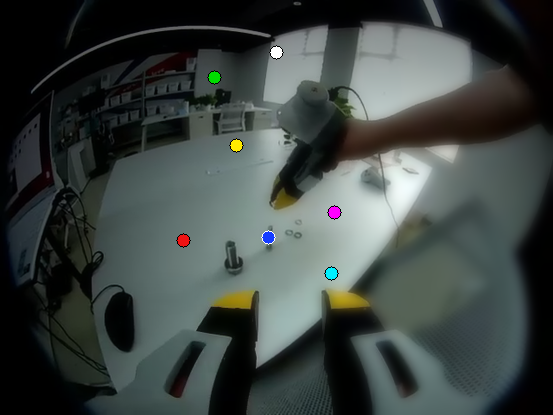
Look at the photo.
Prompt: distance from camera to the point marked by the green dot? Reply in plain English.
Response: Maybe 345.4 cm.

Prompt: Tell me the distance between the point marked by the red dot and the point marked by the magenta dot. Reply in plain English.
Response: Roughly 42.5 cm in a straight line.

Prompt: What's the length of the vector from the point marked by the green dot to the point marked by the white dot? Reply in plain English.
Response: Close to 167.8 cm.

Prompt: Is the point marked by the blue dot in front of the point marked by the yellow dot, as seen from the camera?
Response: Yep

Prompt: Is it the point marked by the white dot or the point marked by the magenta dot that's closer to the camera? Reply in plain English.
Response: The nearer one is the point marked by the magenta dot.

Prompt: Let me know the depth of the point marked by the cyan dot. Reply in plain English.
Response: Close to 34.5 cm.

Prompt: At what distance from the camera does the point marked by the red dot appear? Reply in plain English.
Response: The camera is 36.4 cm from the point marked by the red dot.

